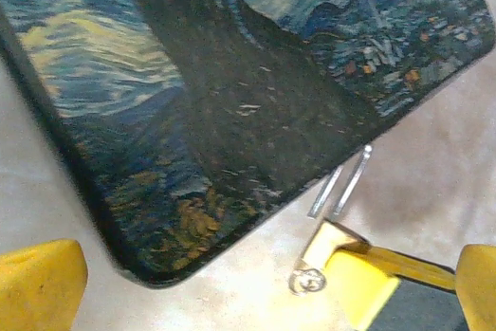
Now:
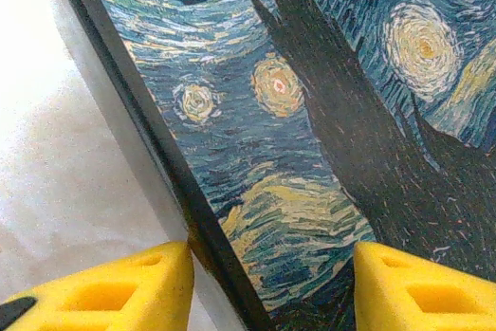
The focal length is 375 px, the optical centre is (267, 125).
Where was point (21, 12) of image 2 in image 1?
out of view
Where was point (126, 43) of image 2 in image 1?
out of view
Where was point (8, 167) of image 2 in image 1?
out of view
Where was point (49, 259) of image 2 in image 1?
out of view
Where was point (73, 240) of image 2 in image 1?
out of view
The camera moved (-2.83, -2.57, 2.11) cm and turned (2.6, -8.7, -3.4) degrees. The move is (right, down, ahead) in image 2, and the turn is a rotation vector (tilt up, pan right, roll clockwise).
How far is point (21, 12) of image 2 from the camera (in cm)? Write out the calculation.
In image 1: out of view, so can't triangulate
Depth ≈ 14.9 cm
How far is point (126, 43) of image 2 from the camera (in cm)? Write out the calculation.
In image 1: out of view, so can't triangulate
Depth ≈ 8.3 cm
